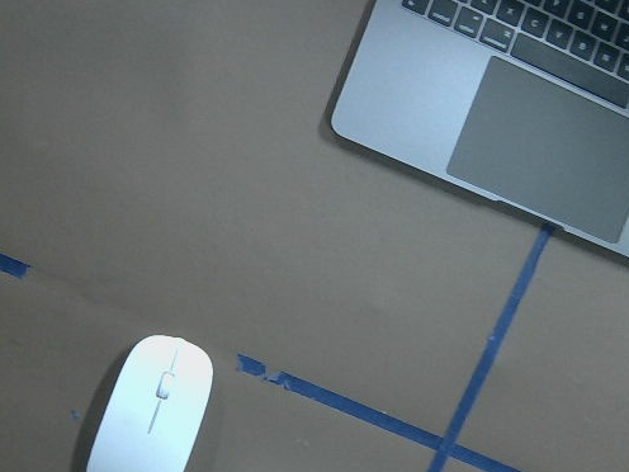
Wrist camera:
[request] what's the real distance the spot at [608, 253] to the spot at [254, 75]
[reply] 27.6cm
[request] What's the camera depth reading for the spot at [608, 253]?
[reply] 42.6cm
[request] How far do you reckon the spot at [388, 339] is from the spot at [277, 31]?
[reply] 21.7cm
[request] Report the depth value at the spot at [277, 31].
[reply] 37.4cm
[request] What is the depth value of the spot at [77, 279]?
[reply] 36.6cm
